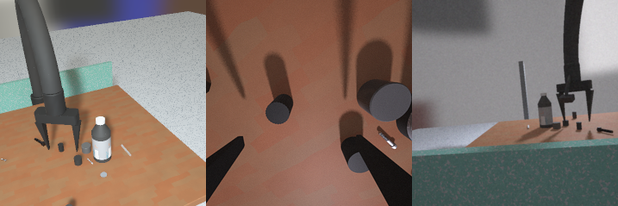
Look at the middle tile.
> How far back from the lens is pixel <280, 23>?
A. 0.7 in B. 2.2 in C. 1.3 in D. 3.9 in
D.
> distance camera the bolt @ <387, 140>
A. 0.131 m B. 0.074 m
A.
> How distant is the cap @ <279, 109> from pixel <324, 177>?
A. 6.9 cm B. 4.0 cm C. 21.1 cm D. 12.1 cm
D.
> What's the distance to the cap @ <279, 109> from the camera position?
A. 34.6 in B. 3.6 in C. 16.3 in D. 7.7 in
B.
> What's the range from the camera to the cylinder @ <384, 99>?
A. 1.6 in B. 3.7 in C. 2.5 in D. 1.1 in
B.
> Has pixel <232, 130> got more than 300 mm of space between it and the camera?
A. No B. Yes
A.
